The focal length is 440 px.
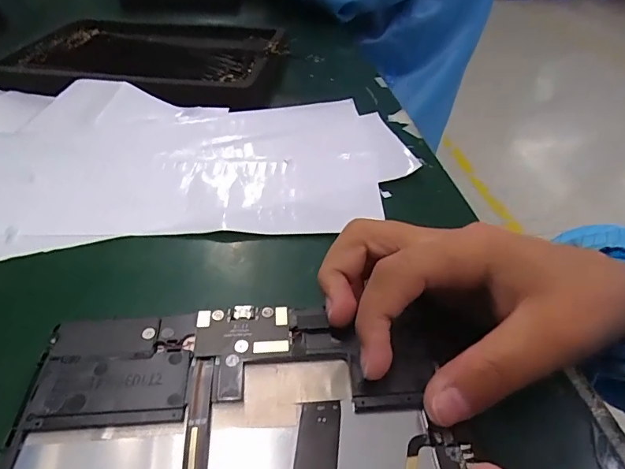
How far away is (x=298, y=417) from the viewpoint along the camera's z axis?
0.154 meters

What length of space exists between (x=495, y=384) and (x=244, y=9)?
569 mm

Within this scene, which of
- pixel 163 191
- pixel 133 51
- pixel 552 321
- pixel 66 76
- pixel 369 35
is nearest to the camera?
pixel 552 321

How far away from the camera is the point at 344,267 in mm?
179

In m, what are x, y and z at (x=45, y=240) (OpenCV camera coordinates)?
(-0.149, 0.003, 0.244)

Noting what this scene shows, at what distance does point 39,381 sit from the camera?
0.515ft

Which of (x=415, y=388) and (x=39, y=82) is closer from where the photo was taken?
(x=415, y=388)

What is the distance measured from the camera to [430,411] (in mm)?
147

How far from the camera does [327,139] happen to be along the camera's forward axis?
30.3 centimetres

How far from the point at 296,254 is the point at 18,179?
189mm

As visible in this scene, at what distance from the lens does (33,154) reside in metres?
0.295

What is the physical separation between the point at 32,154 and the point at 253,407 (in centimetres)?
24.6

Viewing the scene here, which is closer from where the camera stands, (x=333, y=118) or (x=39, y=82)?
(x=333, y=118)

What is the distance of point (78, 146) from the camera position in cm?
30.3

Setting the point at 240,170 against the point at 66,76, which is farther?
the point at 66,76

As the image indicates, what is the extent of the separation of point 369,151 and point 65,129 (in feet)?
0.713

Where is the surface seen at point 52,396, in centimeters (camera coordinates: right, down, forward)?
(-8.9, 5.5, 15.2)

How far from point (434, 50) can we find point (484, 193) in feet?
3.544

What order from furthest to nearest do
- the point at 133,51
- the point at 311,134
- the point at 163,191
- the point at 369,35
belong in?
the point at 369,35
the point at 133,51
the point at 311,134
the point at 163,191

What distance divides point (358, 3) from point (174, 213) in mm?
376

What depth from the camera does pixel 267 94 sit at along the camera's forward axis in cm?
36.5

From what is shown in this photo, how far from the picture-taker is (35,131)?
1.013ft

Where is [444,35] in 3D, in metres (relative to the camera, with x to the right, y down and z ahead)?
(0.193, -0.293, 0.638)
